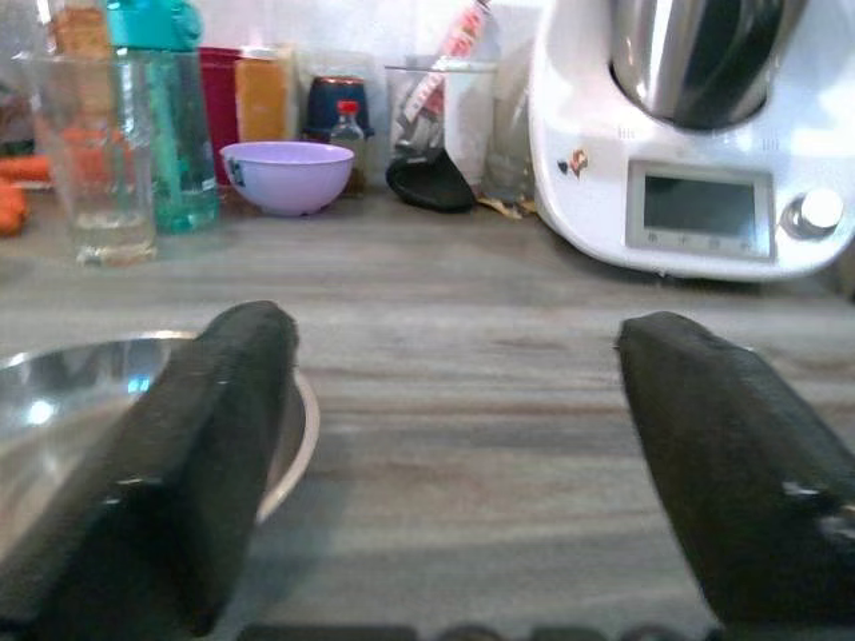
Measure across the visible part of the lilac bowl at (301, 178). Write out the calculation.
Physical size ≈ 11.7 cm
Edge pixels: (230, 178), (346, 178)
Apparent size = 346 − 230 = 116 px
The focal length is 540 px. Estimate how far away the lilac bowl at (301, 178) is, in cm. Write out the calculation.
Distance from the camera = focal length × physical size / apparent size = 540 × 11.7 / 116 = 54.5 cm
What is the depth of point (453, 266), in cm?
46.5
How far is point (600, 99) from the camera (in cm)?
48.5
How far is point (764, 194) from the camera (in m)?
0.446
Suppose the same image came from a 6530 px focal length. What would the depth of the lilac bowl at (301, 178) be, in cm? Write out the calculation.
Distance from the camera = focal length × physical size / apparent size = 6530 × 11.7 / 116 = 658.6 cm
